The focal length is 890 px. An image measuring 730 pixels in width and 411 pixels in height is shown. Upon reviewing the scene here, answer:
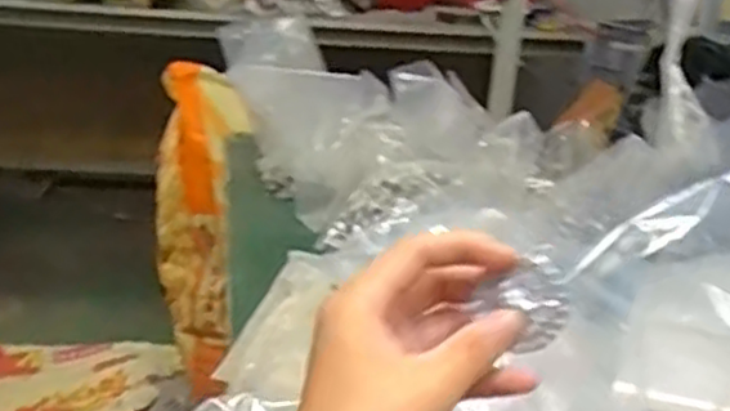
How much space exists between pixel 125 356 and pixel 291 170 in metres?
0.942

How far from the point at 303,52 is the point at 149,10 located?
104.6 centimetres

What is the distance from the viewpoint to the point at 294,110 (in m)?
1.238

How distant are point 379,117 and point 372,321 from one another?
1009 mm

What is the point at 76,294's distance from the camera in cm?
249.4

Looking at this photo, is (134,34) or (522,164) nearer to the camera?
(522,164)

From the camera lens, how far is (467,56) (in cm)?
208.5

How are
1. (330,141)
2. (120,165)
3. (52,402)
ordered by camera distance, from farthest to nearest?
(120,165) → (52,402) → (330,141)

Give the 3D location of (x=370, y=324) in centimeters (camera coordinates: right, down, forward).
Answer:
(0.2, 4.4, 32.6)

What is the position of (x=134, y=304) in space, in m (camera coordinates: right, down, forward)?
(-0.670, 0.288, 2.562)

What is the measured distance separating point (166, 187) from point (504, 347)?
4.578ft

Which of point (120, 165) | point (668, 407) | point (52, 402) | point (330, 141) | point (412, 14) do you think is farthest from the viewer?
point (120, 165)

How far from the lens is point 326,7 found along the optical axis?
2.483 metres

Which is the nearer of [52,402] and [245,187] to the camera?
[245,187]

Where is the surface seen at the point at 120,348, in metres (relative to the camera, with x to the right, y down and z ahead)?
(-0.574, 0.335, 2.066)

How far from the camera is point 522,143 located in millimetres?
1103

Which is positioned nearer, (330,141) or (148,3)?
(330,141)

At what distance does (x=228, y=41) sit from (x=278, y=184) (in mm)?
275

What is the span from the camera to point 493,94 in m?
1.459

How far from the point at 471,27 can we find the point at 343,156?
1.340 metres

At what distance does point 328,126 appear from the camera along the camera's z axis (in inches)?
49.43

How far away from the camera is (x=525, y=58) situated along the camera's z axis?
98.68 inches

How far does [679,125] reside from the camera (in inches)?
31.23
